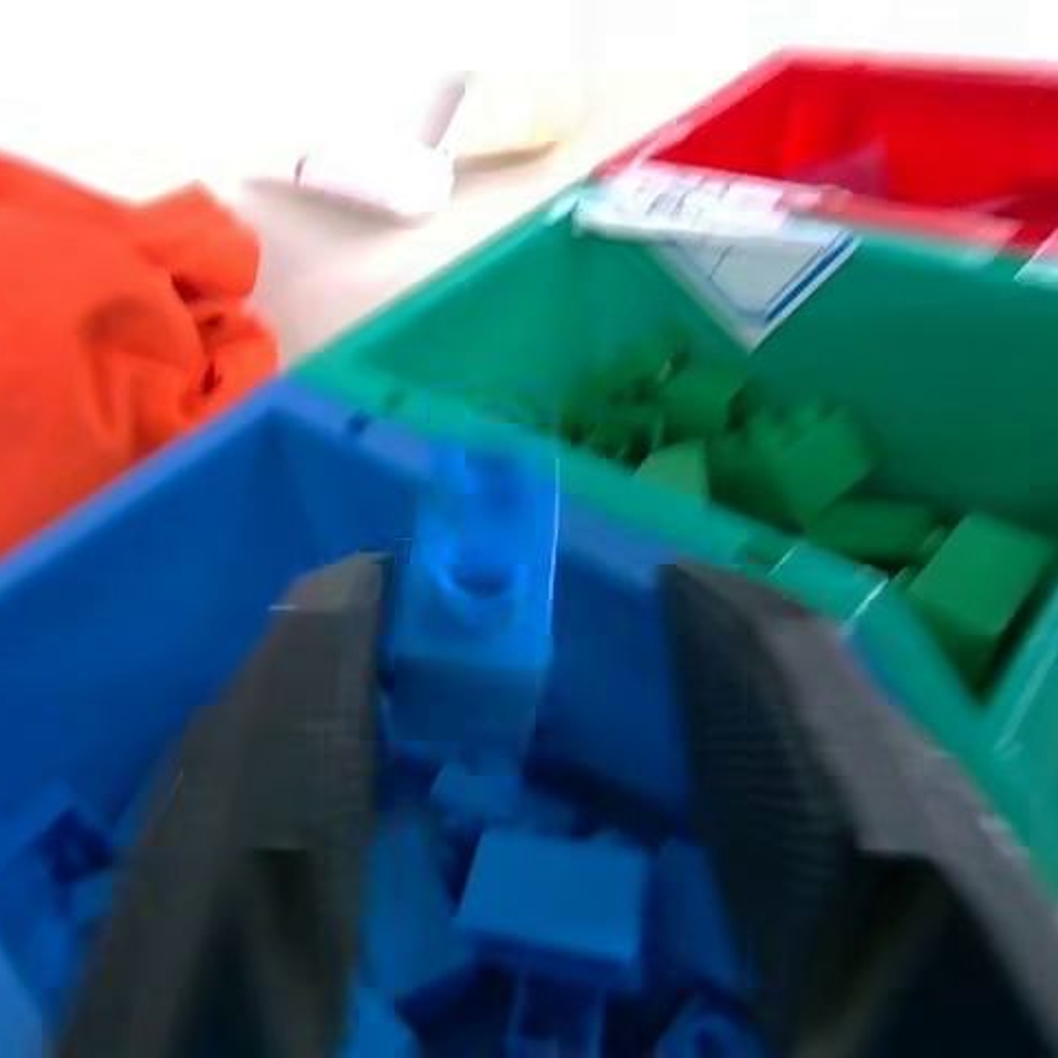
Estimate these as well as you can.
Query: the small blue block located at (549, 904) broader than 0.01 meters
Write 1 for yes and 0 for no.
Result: 1
